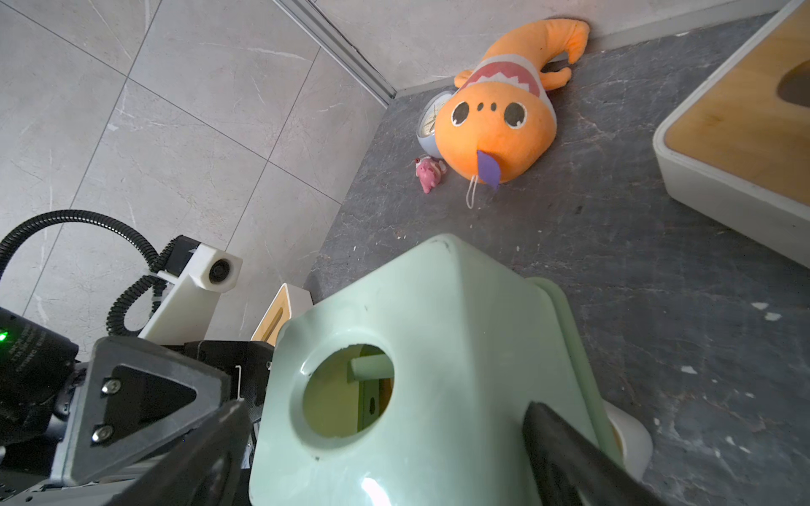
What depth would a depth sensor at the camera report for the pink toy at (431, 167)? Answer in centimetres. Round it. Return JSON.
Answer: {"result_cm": 42}
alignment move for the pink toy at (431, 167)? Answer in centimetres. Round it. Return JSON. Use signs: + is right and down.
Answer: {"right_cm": 6, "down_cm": -1}
